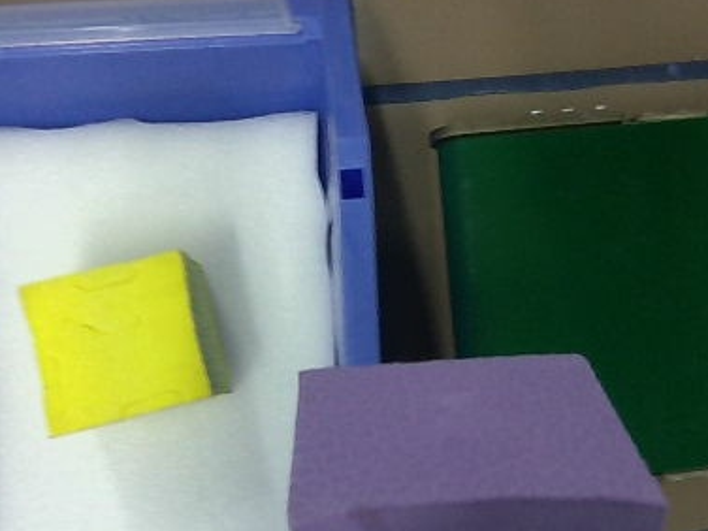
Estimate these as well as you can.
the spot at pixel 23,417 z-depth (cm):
39
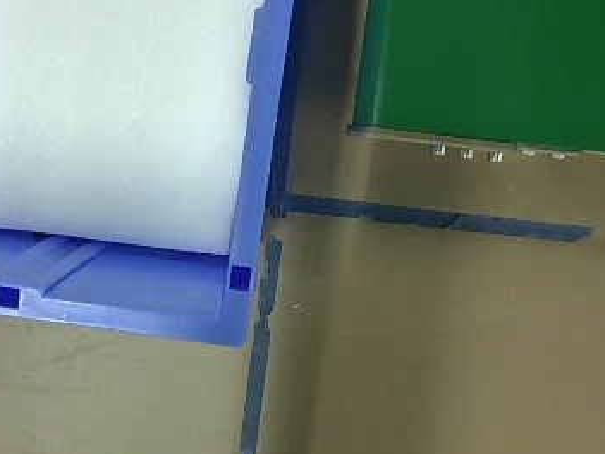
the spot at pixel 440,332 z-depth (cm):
48
